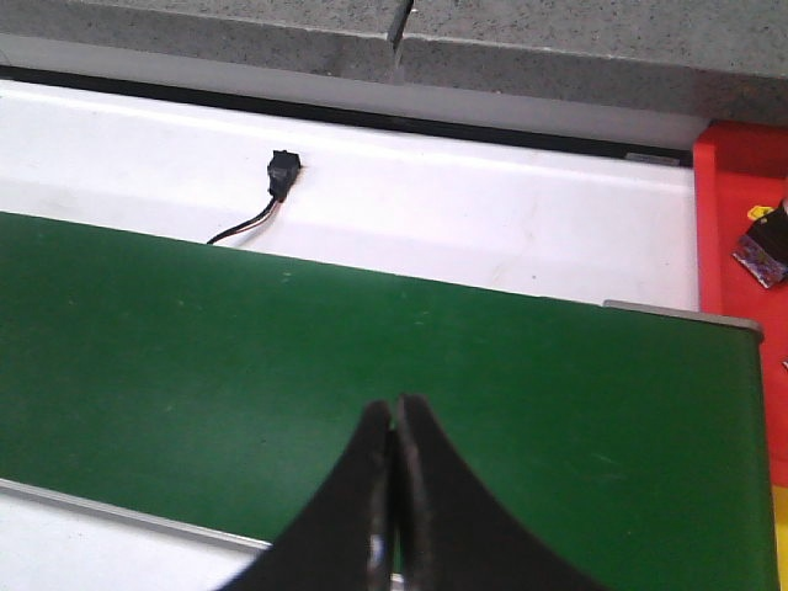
The lateral correction needed for the red tray at (739,198) is to the right.
The gripper's remaining advance to be level with the red tray at (739,198) is 32.8 cm.
